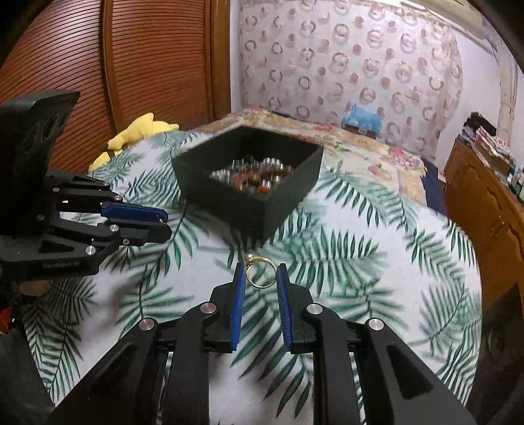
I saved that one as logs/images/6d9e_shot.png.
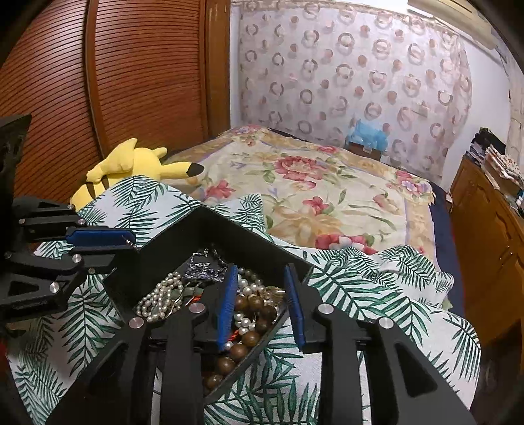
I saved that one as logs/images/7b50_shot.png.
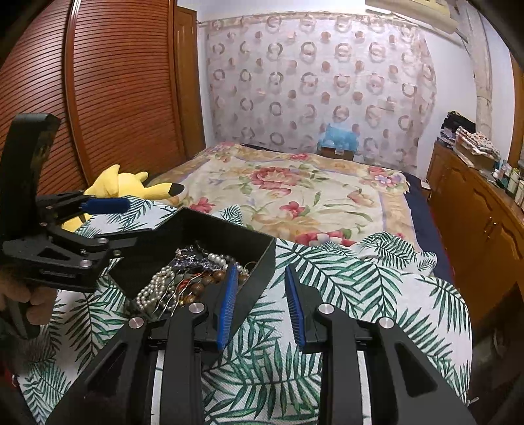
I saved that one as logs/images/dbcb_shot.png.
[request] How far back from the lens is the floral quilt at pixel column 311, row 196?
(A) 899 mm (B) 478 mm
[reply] A
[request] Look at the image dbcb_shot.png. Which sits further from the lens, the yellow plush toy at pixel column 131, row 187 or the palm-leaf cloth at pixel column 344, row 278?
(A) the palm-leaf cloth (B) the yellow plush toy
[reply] B
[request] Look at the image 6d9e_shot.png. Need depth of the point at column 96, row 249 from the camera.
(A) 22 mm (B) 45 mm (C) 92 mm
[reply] C
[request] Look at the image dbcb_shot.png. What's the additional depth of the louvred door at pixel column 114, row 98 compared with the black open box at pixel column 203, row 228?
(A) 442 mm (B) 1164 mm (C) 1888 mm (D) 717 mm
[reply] A
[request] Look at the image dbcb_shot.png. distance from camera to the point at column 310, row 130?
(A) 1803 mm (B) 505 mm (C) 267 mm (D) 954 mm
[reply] A
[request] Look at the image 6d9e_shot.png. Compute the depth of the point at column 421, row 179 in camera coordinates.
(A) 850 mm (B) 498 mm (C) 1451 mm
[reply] A
